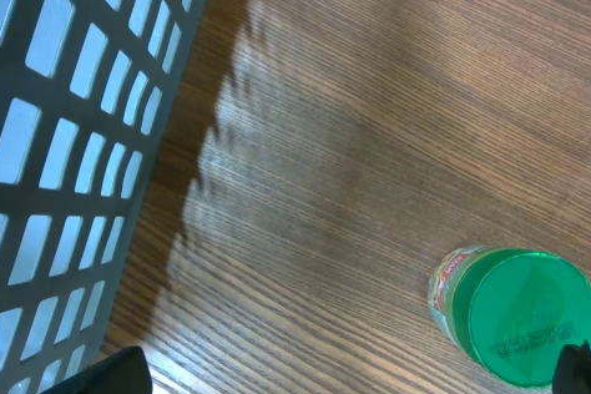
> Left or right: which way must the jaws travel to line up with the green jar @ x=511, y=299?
Right.
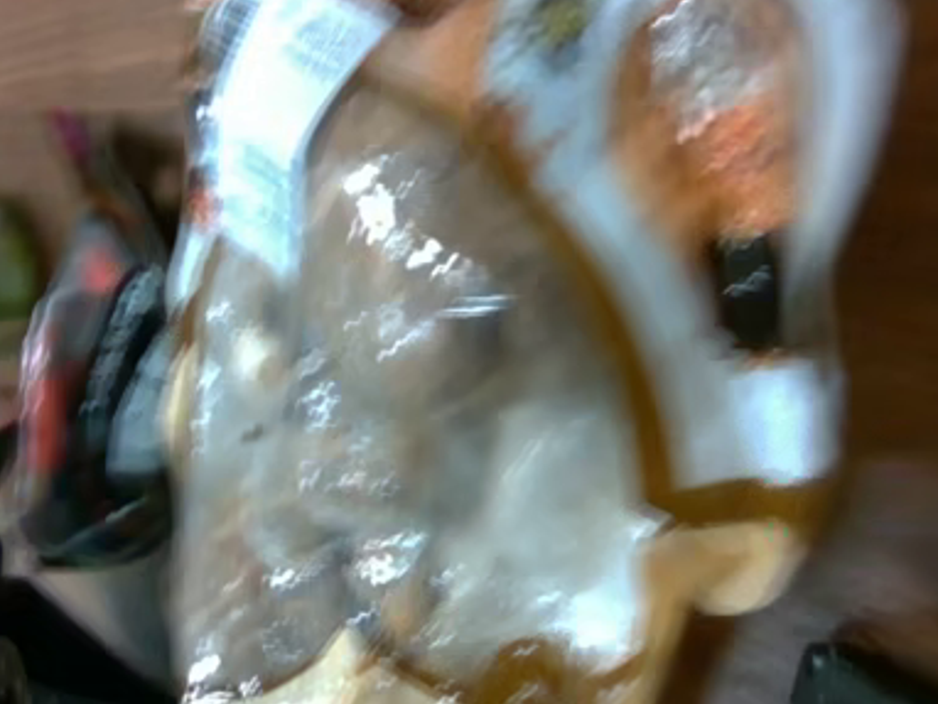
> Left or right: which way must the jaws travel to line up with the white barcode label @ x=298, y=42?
Left.
